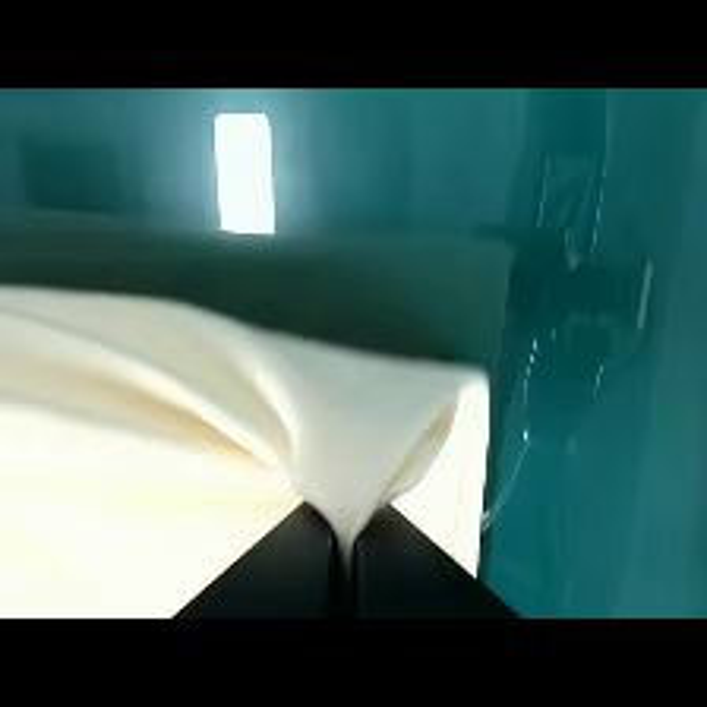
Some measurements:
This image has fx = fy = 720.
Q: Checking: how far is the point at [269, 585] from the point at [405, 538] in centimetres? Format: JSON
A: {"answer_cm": 3.0}
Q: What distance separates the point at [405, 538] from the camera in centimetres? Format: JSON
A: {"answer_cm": 13.1}
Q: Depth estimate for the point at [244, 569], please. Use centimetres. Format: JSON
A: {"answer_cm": 11.9}
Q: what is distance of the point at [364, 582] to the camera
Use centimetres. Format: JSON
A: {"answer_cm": 11.6}
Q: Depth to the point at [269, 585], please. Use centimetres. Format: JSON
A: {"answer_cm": 11.3}
